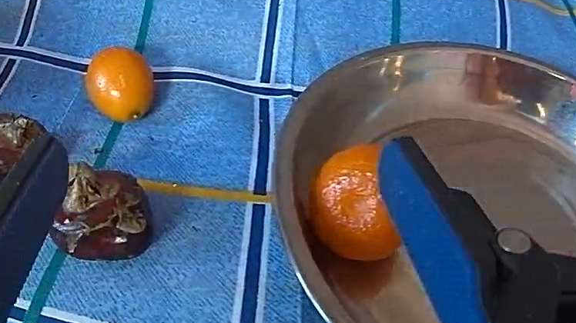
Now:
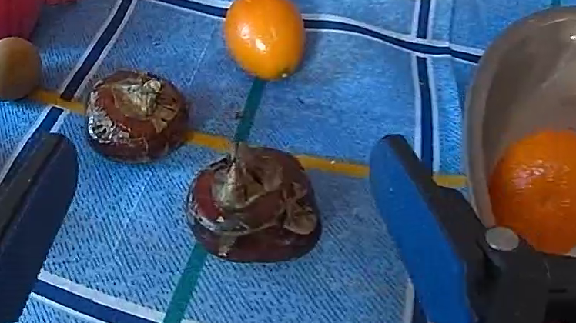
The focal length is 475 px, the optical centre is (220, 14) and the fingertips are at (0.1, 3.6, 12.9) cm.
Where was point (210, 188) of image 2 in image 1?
[62, 200]
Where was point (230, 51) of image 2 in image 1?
[91, 99]
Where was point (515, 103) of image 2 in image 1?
[345, 132]
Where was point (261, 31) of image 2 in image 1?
[113, 80]
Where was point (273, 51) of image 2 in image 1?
[123, 96]
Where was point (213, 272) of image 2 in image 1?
[70, 270]
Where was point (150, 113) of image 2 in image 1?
[20, 145]
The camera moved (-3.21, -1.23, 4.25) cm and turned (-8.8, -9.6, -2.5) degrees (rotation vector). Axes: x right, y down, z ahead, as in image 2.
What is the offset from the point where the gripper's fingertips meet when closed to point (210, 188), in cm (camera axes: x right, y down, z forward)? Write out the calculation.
In image 1: (62, 200)
Lens distortion: too large to triangulate
Depth by eye ≈ 14.2 cm
Right of the camera ≈ -0.3 cm
Down from the camera ≈ 5.5 cm
Offset = (right, down, depth) − fingertips = (-0.3, 5.5, 14.2) − (0.1, 3.6, 12.9) = (-0.4, 1.9, 1.3) cm
Between the fingers? no
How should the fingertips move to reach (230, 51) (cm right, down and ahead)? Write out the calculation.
In image 1: (91, 99)
Lens distortion: too large to triangulate
Depth by eye ≈ 21.0 cm
Right of the camera = (x − centre x) × depth ÷ focal length = (230 − 220) × 21.0 ÷ 475 = 0.4 cm
Down from the camera = (y − centre y) × depth ÷ focal length = (51 − 14) × 21.0 ÷ 475 = 1.6 cm
Offset = (right, down, depth) − fingertips = (0.4, 1.6, 21.0) − (0.1, 3.6, 12.9) = (0.3, -2.0, 8.1) cm
Between the fingers? no
